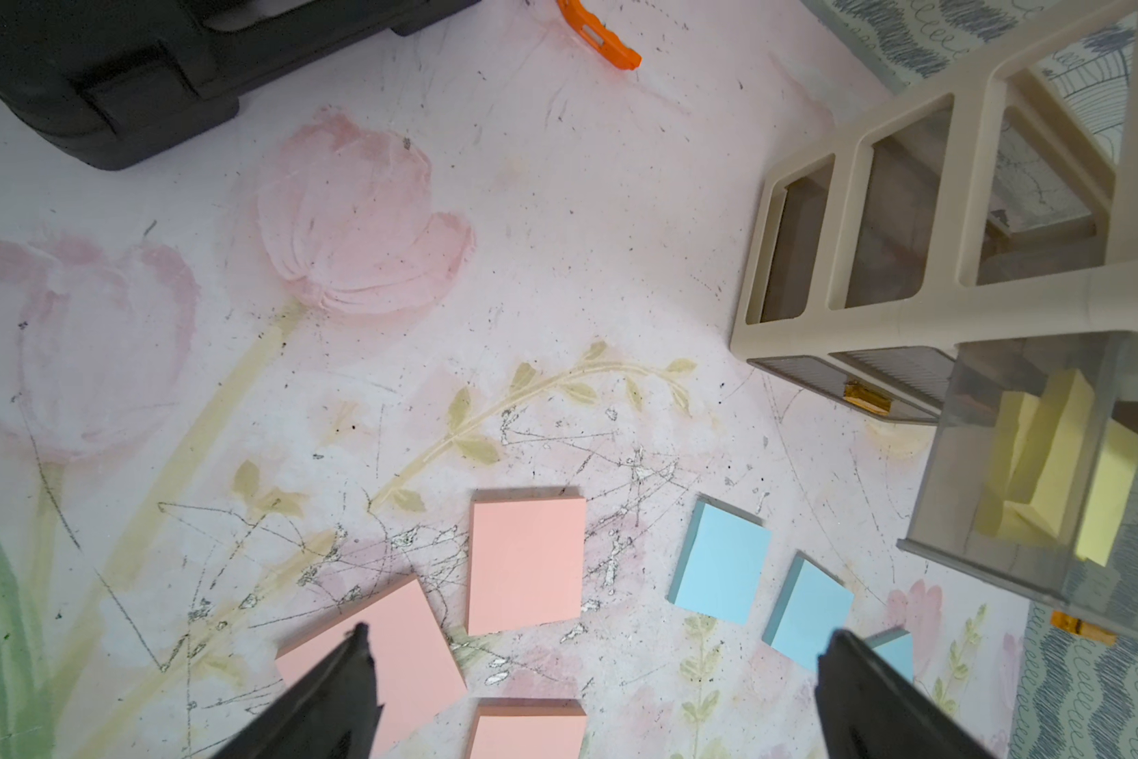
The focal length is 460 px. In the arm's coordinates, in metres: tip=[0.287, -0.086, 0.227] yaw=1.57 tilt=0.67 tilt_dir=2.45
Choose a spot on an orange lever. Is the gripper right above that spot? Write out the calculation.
Orange lever: pixel (601, 38)
Where the gripper would land: (446, 496)
Offset right in the image ≈ 0.097 m
Offset up in the image ≈ 0.284 m
Image right, in the arm's axes = (cos(yaw), sin(yaw)) = (cos(1.57), sin(1.57)) = (0.001, 1.000)
Image up, in the arm's axes = (-sin(yaw), cos(yaw)) = (-1.000, 0.001)
Move = offset right * image right + offset up * image up = 0.097 * (0.001, 1.000) + 0.284 * (-1.000, 0.001) = (-0.284, 0.097) m
Goal = tip + move = (0.287, -0.086) + (-0.284, 0.097) = (0.003, 0.011) m
Distance to move = sqrt((-0.284)^2 + 0.097^2) = 0.300 m
Lined up (within 0.02 m)? 0.300 >= 0.02, so no
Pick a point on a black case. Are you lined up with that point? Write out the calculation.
Black case: pixel (113, 75)
Where the gripper would land: (446, 496)
Offset right in the image ≈ -0.131 m
Offset up in the image ≈ 0.170 m
Image right, in the arm's axes = (cos(yaw), sin(yaw)) = (cos(1.57), sin(1.57)) = (0.001, 1.000)
Image up, in the arm's axes = (-sin(yaw), cos(yaw)) = (-1.000, 0.001)
Move = offset right * image right + offset up * image up = -0.131 * (0.001, 1.000) + 0.170 * (-1.000, 0.001) = (-0.170, -0.131) m
Goal = tip + move = (0.287, -0.086) + (-0.170, -0.131) = (0.117, -0.217) m
Distance to move = sqrt((-0.170)^2 + (-0.131)^2) = 0.215 m
Lined up (within 0.02 m)? 0.215 >= 0.02, so no
